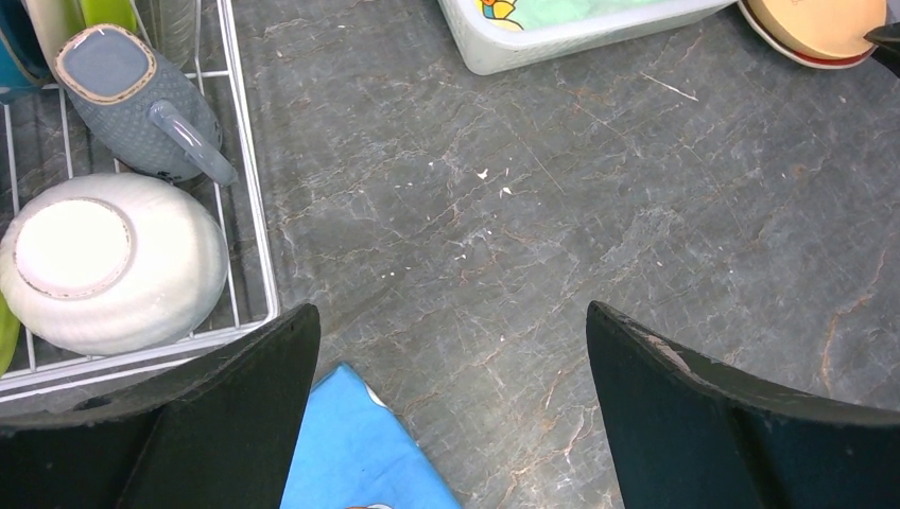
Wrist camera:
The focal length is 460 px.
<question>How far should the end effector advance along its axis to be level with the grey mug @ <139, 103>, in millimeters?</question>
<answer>139 mm.</answer>
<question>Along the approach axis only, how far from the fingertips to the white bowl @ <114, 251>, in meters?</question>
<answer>0.077 m.</answer>
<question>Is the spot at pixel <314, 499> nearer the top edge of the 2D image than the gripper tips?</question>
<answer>No.</answer>
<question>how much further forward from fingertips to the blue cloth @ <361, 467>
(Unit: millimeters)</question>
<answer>9 mm.</answer>
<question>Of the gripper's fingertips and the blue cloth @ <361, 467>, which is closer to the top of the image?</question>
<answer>The gripper's fingertips.</answer>
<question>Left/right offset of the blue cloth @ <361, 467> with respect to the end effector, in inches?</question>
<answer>2.6 in left.</answer>
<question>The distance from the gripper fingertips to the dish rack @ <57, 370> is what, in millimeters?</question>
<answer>304 mm.</answer>
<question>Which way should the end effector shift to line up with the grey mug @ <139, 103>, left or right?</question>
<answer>Left.</answer>
